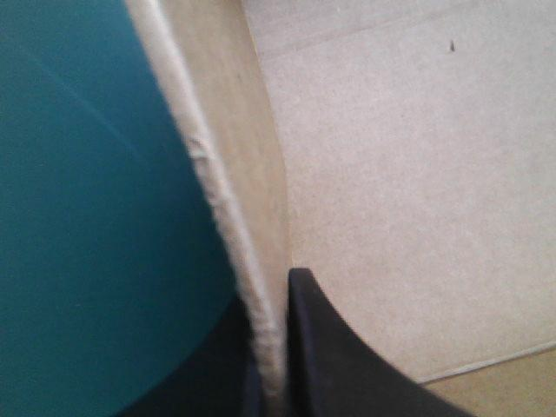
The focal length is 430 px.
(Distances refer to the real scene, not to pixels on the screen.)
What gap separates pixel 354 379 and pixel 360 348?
0.41 inches

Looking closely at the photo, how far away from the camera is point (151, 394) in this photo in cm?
6.5

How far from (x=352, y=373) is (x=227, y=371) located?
20mm

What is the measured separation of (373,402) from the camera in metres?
0.060

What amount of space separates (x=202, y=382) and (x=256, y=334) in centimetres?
1.7

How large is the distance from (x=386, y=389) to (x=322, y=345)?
17 mm

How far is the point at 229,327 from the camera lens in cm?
8.6

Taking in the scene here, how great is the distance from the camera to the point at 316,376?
0.224 ft

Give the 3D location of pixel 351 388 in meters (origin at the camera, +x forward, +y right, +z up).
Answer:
(0.064, 0.011, -0.030)

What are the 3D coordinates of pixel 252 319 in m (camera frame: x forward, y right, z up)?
(0.085, -0.004, -0.026)

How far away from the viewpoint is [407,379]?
0.067 metres

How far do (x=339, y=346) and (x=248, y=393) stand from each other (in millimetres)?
21

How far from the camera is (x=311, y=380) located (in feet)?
0.220

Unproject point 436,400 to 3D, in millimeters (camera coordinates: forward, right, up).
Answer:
(60, 22, -30)

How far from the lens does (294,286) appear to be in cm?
10.3

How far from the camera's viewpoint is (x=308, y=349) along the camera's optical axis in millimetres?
77

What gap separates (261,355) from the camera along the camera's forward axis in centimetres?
7.8
